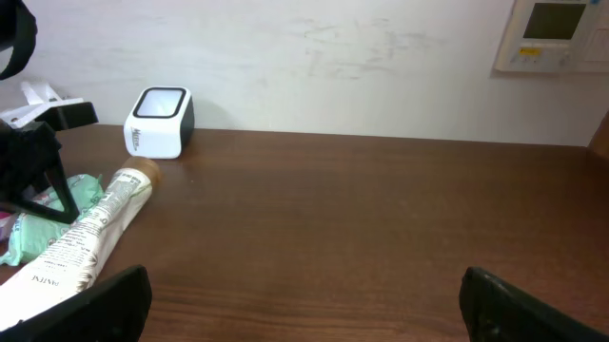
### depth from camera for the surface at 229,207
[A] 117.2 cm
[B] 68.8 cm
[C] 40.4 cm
[C]

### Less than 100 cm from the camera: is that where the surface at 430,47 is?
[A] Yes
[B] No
[A]

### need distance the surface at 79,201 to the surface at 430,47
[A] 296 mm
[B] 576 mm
[B]

